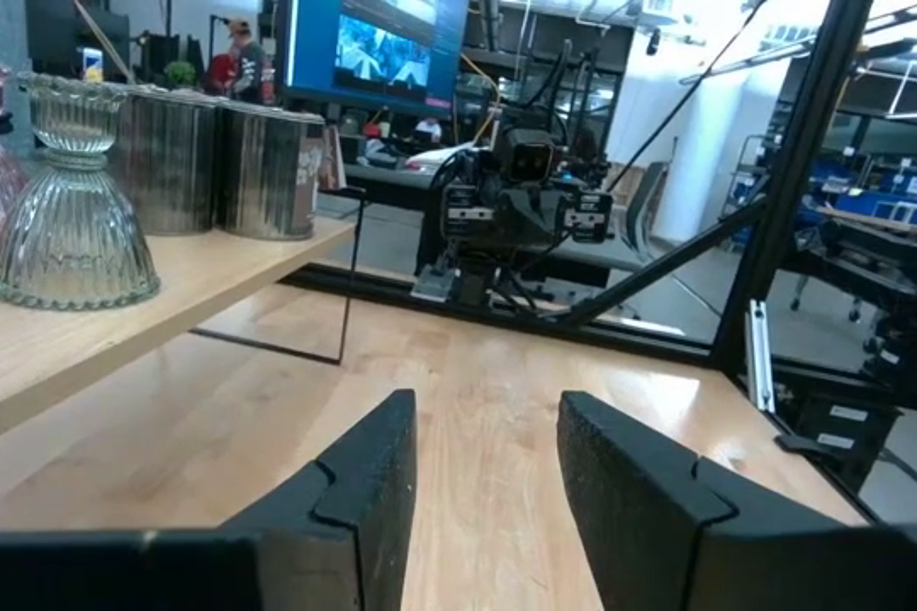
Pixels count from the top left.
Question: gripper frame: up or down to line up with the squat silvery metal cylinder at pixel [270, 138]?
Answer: up

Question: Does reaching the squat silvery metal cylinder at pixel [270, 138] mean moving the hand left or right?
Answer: left

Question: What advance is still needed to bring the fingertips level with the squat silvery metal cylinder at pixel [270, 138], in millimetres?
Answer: 304 mm

